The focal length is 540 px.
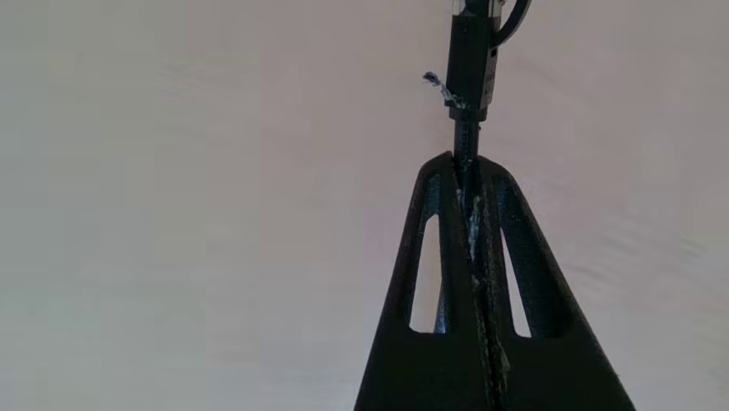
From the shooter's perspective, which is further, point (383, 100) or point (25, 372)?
point (25, 372)

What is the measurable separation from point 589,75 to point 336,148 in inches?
3.29

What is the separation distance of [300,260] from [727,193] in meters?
0.144

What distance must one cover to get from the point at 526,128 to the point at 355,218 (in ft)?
0.213

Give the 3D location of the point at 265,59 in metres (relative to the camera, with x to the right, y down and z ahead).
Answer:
(-0.032, -0.047, 0.177)

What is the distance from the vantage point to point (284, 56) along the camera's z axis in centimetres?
17.5

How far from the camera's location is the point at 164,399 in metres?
0.229

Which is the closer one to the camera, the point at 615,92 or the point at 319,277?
the point at 615,92

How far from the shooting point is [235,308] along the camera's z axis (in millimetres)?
208

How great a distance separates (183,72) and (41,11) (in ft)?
0.167

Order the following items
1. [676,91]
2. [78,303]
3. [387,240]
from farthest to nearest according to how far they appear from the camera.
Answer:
[78,303] > [387,240] > [676,91]

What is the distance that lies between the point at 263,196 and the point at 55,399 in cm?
13.6

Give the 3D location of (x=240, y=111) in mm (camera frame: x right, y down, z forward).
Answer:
(-41, -31, 184)

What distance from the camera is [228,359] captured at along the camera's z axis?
0.708 ft

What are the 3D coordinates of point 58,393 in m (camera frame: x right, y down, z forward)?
(-0.127, 0.079, 0.239)

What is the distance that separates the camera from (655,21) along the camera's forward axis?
149 millimetres

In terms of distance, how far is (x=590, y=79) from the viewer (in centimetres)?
15.7

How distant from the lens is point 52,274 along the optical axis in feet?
0.723

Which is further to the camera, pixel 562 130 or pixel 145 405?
pixel 145 405

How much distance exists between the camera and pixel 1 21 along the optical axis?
0.191 metres

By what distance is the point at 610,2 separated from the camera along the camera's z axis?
150 mm

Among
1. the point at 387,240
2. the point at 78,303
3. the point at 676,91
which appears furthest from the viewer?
the point at 78,303

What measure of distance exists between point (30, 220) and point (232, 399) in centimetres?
10.2
